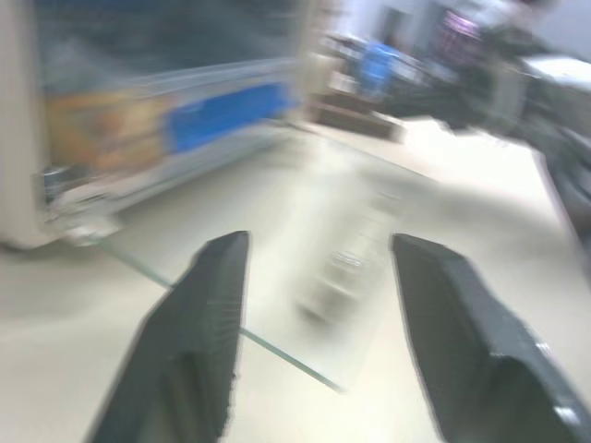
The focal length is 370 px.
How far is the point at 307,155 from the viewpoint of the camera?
1.242 ft

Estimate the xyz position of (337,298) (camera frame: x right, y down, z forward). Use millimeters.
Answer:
(26, 46, 222)

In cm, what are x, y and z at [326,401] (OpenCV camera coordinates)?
(1.4, 8.3, 16.8)

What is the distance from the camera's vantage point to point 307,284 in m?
0.225

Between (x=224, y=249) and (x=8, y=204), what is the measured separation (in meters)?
0.152

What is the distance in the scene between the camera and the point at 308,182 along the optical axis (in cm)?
33.1

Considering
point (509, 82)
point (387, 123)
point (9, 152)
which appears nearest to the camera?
point (9, 152)

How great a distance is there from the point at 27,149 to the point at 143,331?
0.456 ft

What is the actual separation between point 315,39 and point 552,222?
1.022ft

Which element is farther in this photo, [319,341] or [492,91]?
[492,91]

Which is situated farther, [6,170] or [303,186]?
[303,186]

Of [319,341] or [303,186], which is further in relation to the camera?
[303,186]

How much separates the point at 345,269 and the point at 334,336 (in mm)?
55

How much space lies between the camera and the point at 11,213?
179 millimetres

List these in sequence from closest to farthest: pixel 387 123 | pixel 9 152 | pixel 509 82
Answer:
pixel 9 152 < pixel 509 82 < pixel 387 123

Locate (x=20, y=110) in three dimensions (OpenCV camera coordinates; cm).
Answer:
(-11.7, -4.8, 15.3)

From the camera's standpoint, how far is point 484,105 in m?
0.327

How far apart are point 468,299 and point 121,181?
19.3 cm

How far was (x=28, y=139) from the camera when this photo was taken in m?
0.160

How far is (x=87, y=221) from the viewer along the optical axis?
190mm

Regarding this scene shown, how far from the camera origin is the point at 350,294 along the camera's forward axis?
0.226 metres

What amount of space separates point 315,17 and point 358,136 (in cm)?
16.7

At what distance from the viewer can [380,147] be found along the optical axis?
44.5 cm
